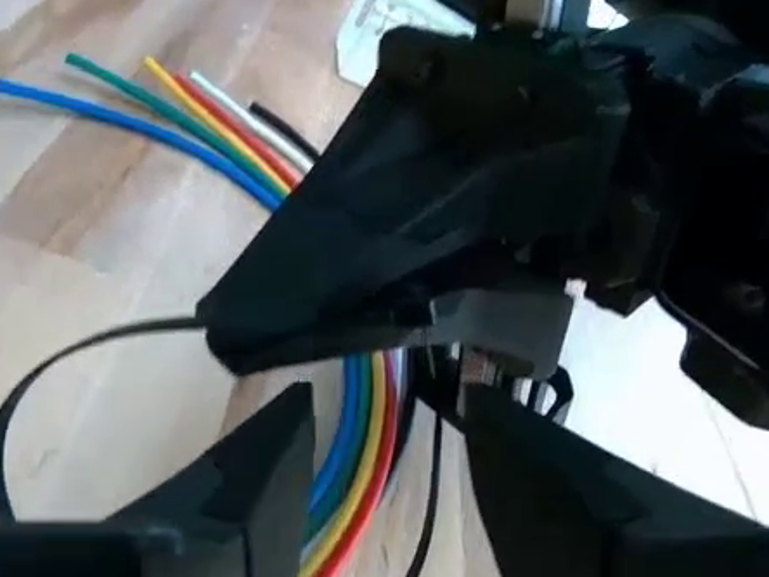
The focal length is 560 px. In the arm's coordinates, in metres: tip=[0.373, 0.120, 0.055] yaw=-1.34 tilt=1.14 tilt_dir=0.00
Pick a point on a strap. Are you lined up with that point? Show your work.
Strap: at (437, 440)
Going straight down, the gripper lands at: (266, 534)
Error right in the image ~ 0.062 m
Error up in the image ~ 0.044 m
Image right, in the arm's axes = (cos(yaw), sin(yaw)) = (cos(-1.34), sin(-1.34)) = (0.229, -0.973)
Image up, in the arm's axes = (-sin(yaw), cos(yaw)) = (0.973, 0.229)
Move = error right * image right + error up * image up = 0.062 * (0.229, -0.973) + 0.044 * (0.973, 0.229) = (0.057, -0.050) m
New position = tip + move = (0.373, 0.120) + (0.057, -0.050) = (0.430, 0.070) m
Distance to move = sqrt(0.057**2 + (-0.050)**2) = 0.076 m
Lined up (within 0.02 m)? 0.076 >= 0.02, so no
